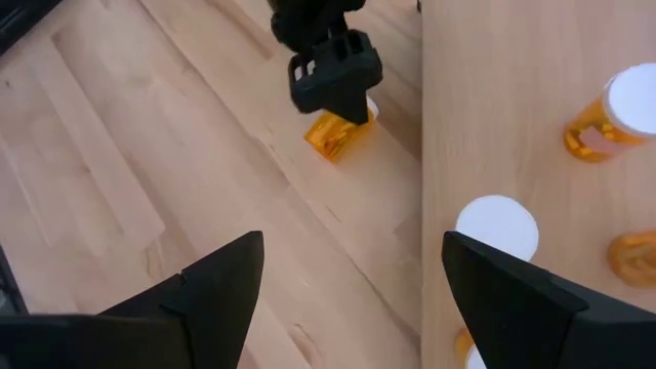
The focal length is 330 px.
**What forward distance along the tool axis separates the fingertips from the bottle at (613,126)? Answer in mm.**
approx. 106 mm

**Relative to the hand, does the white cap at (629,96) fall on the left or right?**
right

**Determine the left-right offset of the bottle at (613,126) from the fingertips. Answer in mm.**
167 mm to the right

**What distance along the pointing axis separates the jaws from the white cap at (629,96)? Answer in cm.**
approx. 10.5 cm

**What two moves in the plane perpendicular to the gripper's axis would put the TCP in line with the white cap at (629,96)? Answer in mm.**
170 mm to the right, 37 mm up

